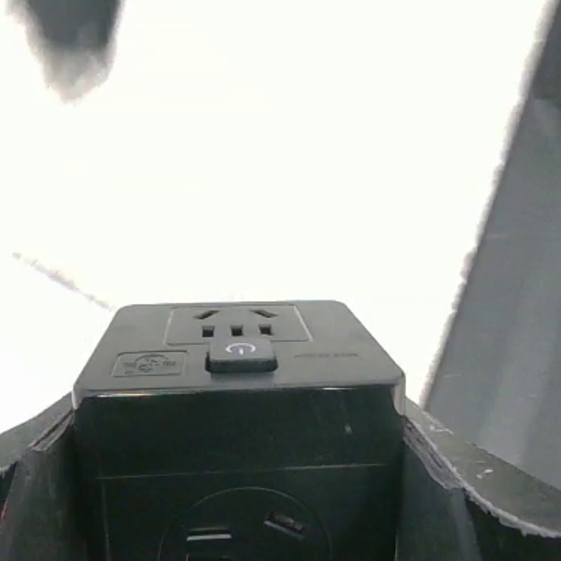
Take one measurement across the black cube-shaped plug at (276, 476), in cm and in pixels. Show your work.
Physical size ≈ 5.6 cm
Edges: (84, 489), (399, 468)
Size in pixels = √((399 - 84)² + (489 - 468)²) = 316 px
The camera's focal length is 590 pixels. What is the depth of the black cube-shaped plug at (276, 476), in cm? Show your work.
Distance from the camera = focal length · physical size / size in pixels = 590 · 5.6 / 316 = 10.5 cm
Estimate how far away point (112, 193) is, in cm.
29.8
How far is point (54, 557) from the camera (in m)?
0.100
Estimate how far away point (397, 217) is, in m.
0.327
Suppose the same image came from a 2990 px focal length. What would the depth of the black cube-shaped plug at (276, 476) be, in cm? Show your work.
Distance from the camera = focal length · physical size / size in pixels = 2990 · 5.6 / 316 = 53.0 cm
